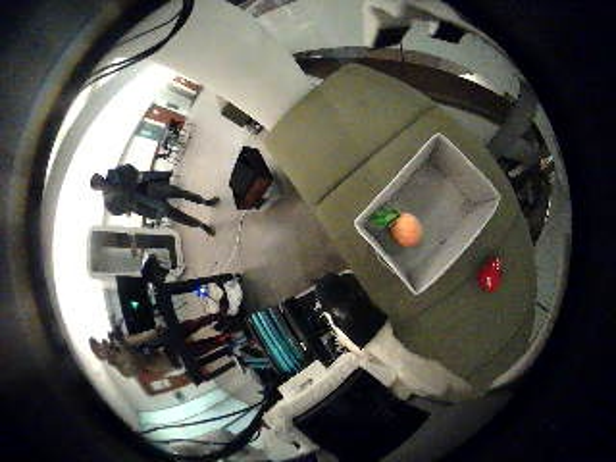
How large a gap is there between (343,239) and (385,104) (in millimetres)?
623

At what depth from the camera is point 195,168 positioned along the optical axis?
8.457 feet

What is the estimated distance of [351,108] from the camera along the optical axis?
0.531 m

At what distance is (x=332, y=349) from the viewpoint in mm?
306

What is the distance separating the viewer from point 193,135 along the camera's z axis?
3.184 metres

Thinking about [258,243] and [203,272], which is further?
[203,272]

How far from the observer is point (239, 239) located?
155.3 cm

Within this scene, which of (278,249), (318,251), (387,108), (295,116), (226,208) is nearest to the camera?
(387,108)

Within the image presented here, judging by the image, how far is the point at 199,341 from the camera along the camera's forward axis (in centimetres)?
112.9

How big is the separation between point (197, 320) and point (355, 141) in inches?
84.20

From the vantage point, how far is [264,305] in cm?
131.8

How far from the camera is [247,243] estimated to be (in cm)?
148.3

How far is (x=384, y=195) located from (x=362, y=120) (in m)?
0.421

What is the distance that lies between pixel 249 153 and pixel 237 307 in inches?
52.13

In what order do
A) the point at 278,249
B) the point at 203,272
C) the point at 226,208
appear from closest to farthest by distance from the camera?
1. the point at 278,249
2. the point at 226,208
3. the point at 203,272

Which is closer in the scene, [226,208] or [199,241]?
[226,208]

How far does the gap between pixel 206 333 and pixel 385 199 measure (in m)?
3.350

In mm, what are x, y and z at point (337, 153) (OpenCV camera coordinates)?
(144, -314, 562)

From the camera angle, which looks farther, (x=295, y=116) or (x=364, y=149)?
(x=295, y=116)

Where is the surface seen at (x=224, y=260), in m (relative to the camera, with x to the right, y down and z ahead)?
(-1.013, 0.425, 1.695)

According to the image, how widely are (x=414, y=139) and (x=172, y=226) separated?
16.594 ft

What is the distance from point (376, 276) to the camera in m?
0.469

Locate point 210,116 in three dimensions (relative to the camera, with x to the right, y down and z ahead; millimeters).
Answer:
(-2361, -2833, 2690)
